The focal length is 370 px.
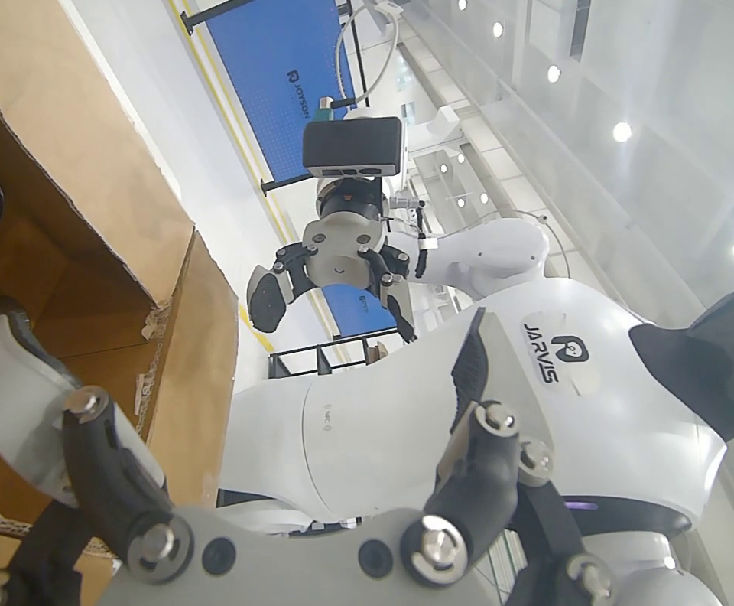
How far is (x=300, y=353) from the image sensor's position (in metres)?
2.937

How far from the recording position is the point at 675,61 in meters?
3.987

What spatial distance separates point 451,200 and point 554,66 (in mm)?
2188

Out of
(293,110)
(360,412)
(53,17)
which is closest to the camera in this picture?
(53,17)

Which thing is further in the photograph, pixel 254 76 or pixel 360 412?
pixel 254 76

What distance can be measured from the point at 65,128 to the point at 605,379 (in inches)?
19.70

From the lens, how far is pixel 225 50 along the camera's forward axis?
7.947 feet

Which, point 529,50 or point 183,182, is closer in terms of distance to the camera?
point 183,182

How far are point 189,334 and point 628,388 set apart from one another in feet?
1.373

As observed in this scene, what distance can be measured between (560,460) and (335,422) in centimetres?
26.1

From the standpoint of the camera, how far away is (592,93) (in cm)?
496.4

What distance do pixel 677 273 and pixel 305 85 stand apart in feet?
15.547

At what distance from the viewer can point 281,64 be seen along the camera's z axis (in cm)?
254.1

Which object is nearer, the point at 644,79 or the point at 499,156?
the point at 644,79

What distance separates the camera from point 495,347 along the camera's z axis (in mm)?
116

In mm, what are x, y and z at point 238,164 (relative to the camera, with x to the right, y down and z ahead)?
(-1051, -1144, 2872)

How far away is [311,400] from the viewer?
542 millimetres

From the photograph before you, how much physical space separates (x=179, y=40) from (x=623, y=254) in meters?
5.581

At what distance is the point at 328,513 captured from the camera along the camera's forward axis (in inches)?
20.15

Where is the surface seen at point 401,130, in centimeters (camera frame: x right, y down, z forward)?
(2.3, -11.3, 24.3)

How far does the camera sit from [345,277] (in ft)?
1.064

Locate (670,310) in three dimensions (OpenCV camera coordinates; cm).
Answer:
(363.0, 8.5, 488.3)

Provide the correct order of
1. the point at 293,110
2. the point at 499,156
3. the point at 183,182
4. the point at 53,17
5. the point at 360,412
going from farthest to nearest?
the point at 499,156 > the point at 293,110 > the point at 183,182 > the point at 360,412 > the point at 53,17
